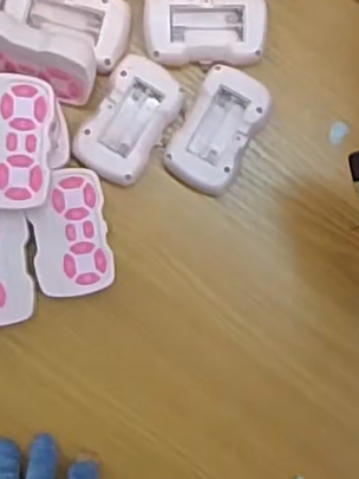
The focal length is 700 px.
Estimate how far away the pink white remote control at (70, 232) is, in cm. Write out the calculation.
Opposite edges: (58, 169), (79, 296)
True size across the view ≈ 9.1 cm
Apparent size = √((79 − 58)² + (296 − 169)²) = 129 px
Distance from the camera = focal length × true size / apparent size = 700 × 9.1 / 129 = 49.4 cm
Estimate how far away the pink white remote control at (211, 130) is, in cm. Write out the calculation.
Opposite edges: (248, 74), (186, 184)
True size across the view ≈ 9.0 cm
Apparent size = √((248 − 186)² + (184 − 74)²) = 126 px
Distance from the camera = focal length × true size / apparent size = 700 × 9.0 / 126 = 50.0 cm
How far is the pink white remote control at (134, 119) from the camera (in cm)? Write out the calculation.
Opposite edges: (161, 66), (95, 172)
True size across the view ≈ 8.8 cm
Apparent size = √((161 − 95)² + (172 − 66)²) = 125 px
Distance from the camera = focal length × true size / apparent size = 700 × 8.8 / 125 = 49.3 cm
